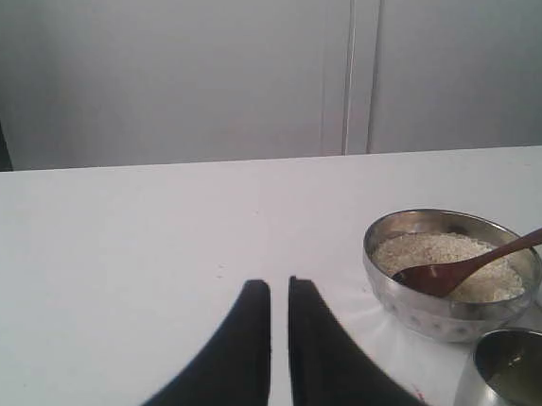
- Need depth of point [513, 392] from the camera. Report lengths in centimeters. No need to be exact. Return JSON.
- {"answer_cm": 32}
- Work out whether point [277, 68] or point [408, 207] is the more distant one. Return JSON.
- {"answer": "point [277, 68]"}
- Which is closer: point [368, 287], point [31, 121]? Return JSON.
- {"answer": "point [368, 287]"}
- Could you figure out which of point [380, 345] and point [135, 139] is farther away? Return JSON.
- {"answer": "point [135, 139]"}
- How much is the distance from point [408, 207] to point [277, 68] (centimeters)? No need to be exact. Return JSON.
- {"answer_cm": 49}
